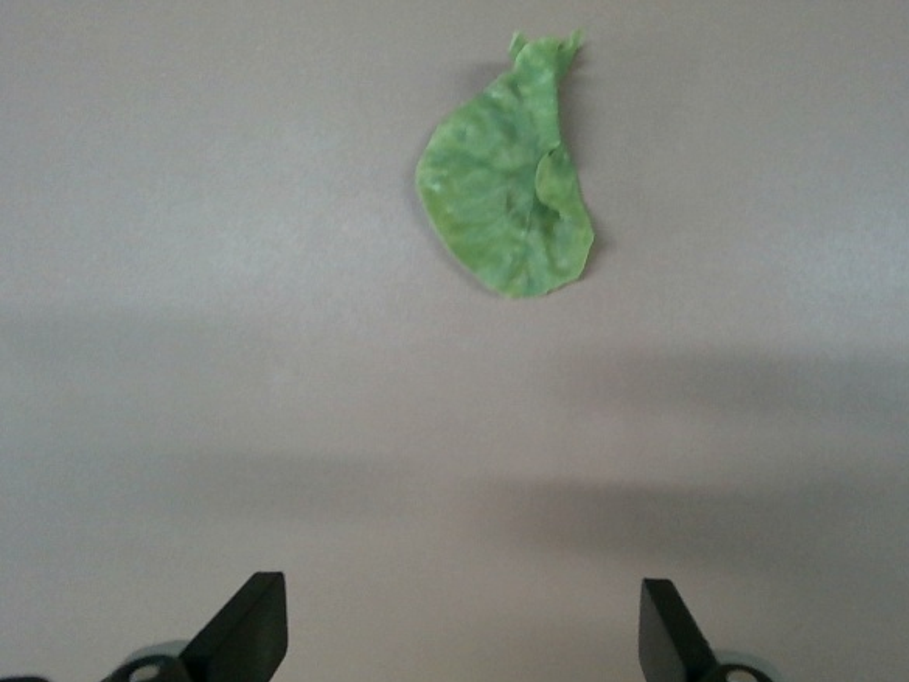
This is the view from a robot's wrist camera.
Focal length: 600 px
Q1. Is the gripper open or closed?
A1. It is open.

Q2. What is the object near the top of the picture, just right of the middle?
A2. It is a green leaf that looks like a piece of lettuce.

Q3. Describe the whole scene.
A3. A single green, lettuce-like leaf lies on a plain greyish-beige surface, with one edge folded over. Two black gripper fingers reach in from the bottom of the picture, and soft shadows fall across the surface between them and the leaf.

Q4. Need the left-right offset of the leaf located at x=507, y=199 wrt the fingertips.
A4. 0.5 inches to the right or so.

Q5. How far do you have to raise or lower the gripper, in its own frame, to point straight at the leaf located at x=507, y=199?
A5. A correction of 5.5 inches up.

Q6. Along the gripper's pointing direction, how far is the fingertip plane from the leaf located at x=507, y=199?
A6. About 5.7 inches, forward only.

